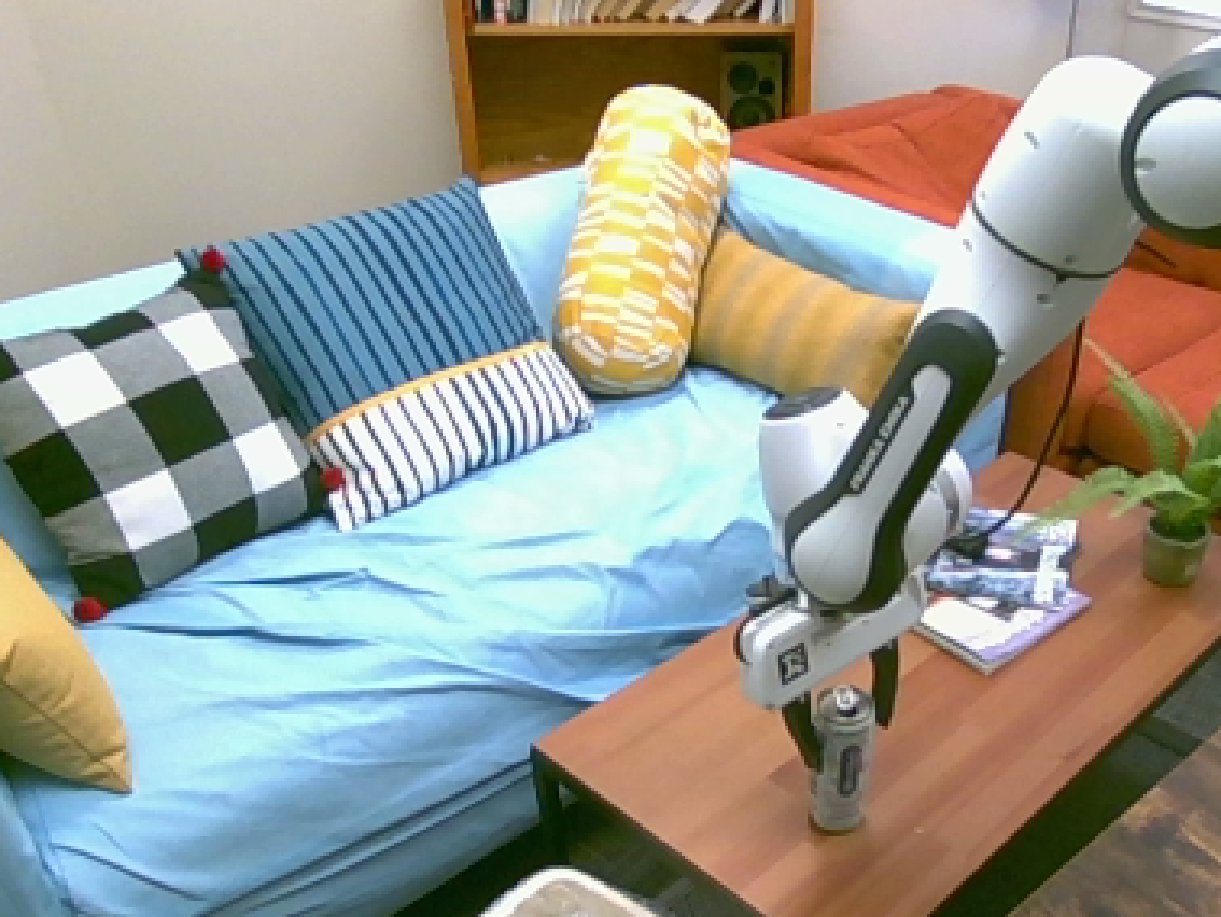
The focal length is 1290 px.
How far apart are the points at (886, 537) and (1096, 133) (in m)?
0.30
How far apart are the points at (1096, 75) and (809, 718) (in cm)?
59.2
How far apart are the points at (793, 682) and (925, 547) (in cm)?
20.5
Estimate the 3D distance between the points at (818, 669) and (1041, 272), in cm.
43.1
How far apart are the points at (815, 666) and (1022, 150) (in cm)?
48.6
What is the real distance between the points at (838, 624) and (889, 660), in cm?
9.0
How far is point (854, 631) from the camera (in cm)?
114.6
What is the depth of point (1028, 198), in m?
0.80
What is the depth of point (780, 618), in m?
1.10
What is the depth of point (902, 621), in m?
1.18
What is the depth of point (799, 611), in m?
1.10
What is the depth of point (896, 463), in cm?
89.4
